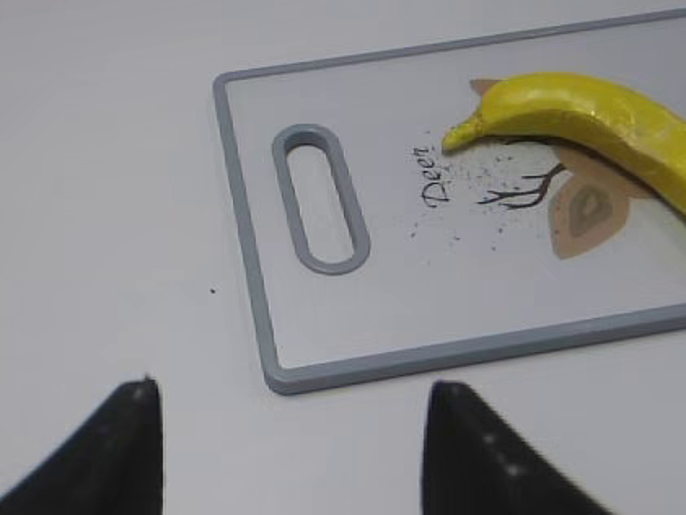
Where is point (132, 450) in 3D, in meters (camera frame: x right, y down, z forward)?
(-0.026, 0.024, 0.098)

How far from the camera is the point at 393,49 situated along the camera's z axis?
1.697 ft

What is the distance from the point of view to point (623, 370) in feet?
1.283

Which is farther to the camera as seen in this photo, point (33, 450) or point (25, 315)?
point (25, 315)

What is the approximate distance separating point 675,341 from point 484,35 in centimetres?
23.8

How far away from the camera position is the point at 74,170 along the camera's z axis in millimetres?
453

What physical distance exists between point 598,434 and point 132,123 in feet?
1.011

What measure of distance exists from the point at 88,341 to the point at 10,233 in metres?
0.086

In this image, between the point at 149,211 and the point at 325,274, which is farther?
the point at 149,211

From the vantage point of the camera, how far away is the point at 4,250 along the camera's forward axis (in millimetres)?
417

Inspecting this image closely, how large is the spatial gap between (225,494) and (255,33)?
1.026 feet

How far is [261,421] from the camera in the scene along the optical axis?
367 millimetres

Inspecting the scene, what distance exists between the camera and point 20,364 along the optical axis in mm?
378

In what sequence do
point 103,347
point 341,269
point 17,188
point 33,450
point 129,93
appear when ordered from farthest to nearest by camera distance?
point 129,93
point 17,188
point 341,269
point 103,347
point 33,450

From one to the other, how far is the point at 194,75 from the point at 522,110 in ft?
0.667

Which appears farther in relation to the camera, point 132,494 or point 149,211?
point 149,211

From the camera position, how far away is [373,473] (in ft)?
1.166

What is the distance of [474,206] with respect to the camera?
1.442 feet

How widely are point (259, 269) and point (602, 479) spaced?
7.26 inches

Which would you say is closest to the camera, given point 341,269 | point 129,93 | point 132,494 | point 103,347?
point 132,494

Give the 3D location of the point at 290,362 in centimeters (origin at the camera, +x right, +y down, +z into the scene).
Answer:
(-2.5, 5.0, 37.9)

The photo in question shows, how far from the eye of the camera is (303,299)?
40.1 cm

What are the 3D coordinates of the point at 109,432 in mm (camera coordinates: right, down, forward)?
(-29, 22, 97)
